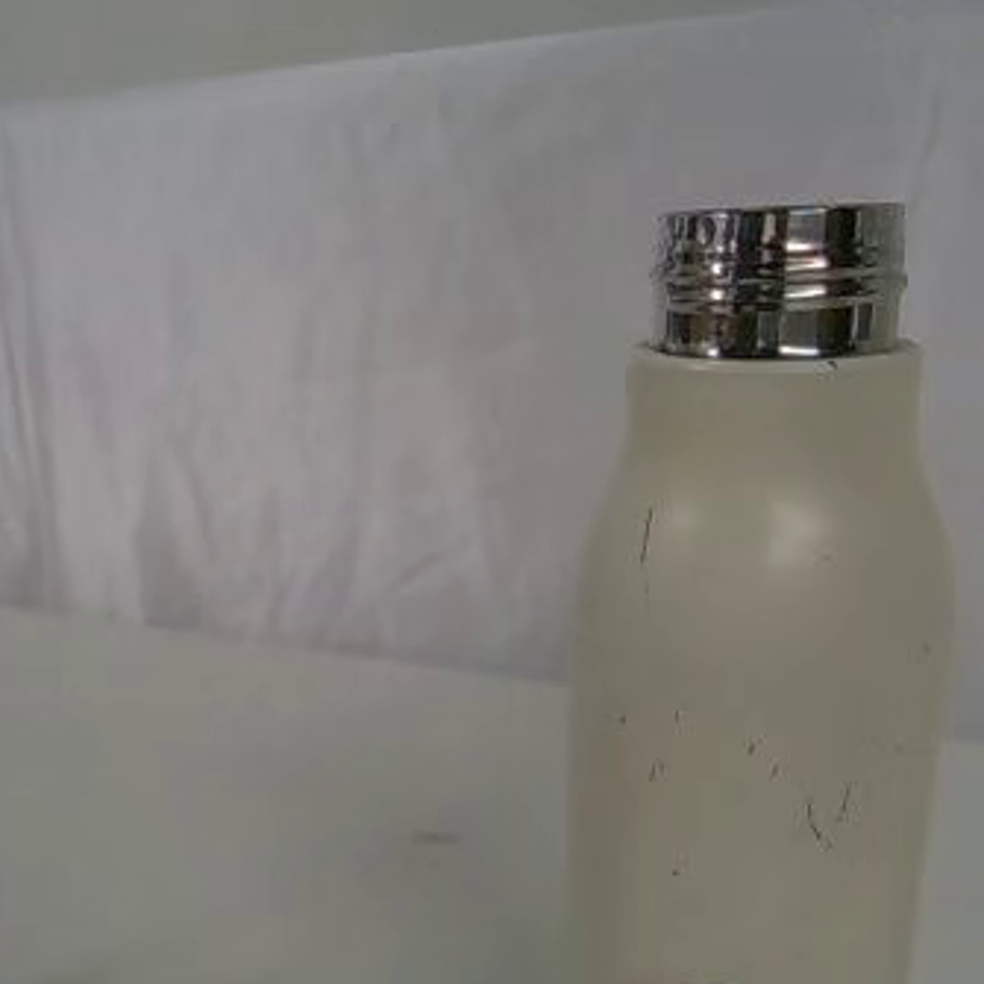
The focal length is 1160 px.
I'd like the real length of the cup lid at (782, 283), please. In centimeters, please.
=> 3.4
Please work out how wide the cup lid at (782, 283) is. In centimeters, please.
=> 2.0
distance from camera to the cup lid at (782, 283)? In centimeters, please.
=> 15.8
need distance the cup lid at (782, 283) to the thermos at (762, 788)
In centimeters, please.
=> 7.2
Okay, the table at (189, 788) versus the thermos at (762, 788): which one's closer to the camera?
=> thermos
